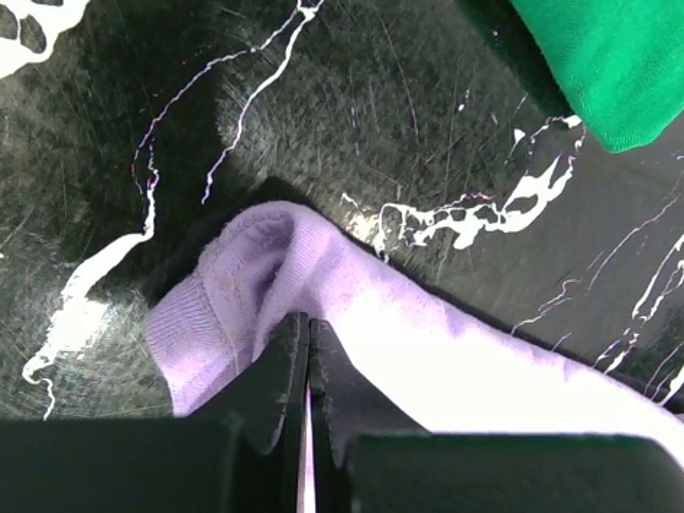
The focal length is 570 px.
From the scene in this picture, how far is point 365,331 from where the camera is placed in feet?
0.502

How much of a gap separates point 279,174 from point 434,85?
44 millimetres

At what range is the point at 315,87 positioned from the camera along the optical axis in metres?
0.130

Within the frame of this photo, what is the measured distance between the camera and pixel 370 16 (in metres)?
0.127

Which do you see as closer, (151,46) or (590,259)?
(151,46)

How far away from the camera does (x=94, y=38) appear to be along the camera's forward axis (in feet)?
0.351

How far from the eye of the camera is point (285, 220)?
13.4 centimetres

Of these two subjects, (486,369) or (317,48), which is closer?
(317,48)

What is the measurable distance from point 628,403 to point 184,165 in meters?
0.200

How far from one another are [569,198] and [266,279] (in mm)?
100

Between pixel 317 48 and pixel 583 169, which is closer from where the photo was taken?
pixel 317 48

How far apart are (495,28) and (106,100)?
0.093 m

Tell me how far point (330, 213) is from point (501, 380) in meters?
0.091

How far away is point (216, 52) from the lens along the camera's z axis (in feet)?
0.385

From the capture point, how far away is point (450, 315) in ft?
0.555

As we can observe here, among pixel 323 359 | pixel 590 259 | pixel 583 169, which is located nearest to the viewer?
pixel 323 359

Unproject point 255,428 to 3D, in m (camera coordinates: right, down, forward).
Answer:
(-0.012, 0.023, 0.076)

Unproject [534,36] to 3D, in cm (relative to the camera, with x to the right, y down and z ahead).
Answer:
(4.4, -5.1, 13.1)

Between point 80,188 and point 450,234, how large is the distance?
101mm

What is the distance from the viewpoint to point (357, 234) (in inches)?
6.06

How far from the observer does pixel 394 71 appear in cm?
13.5

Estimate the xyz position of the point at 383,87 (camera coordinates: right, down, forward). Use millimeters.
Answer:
(10, -41, 136)

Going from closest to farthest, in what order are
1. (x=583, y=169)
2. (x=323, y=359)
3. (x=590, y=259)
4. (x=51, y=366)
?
(x=323, y=359) < (x=51, y=366) < (x=583, y=169) < (x=590, y=259)
